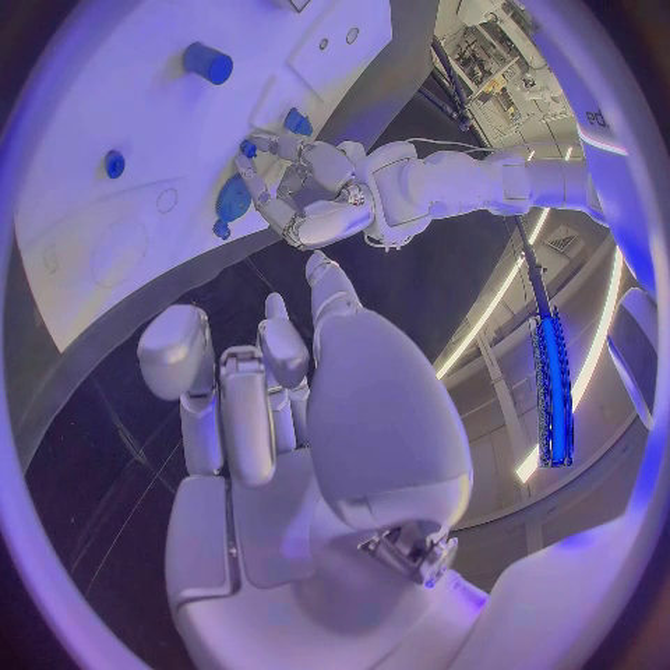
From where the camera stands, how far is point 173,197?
0.440 ft

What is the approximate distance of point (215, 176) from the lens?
167 mm

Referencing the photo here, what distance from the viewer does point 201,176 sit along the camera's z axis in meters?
0.15

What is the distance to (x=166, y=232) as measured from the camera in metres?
0.15

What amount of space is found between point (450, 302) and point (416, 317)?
243mm

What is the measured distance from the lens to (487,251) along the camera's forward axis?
874mm

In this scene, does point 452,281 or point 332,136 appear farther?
point 452,281

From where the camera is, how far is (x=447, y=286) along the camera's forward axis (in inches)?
39.06

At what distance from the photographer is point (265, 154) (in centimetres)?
21.1

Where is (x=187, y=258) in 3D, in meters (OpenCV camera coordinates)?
(-0.202, -0.087, 0.219)

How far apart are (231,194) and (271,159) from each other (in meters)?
0.08

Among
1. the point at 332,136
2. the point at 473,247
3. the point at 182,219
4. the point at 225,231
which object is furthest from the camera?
the point at 473,247

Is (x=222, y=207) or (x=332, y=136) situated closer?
(x=222, y=207)

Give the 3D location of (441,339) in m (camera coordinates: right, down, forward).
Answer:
(0.758, 0.030, 1.126)

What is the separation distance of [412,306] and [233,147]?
1068 mm

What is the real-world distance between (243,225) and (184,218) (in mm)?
144

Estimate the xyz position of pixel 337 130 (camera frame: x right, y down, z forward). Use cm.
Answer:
(1.9, -34.9, 31.4)

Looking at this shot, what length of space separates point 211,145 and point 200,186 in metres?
0.04

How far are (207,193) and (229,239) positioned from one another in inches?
4.76

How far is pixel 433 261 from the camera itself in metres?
0.94

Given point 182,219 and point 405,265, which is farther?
point 405,265

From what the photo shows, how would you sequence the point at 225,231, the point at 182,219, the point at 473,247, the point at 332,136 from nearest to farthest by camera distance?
the point at 182,219 → the point at 225,231 → the point at 332,136 → the point at 473,247

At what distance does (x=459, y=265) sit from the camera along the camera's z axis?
93.5 cm
